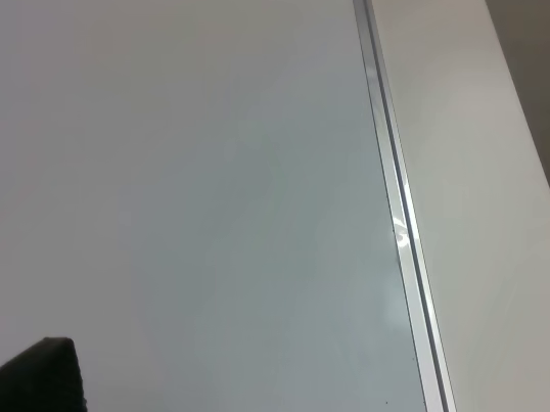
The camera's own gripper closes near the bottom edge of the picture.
the whiteboard at x=196, y=226 offset from gripper (L/R): Left 9 centimeters.
the whiteboard at x=196, y=226 ahead of fingertips along the approach axis: 29 centimeters.
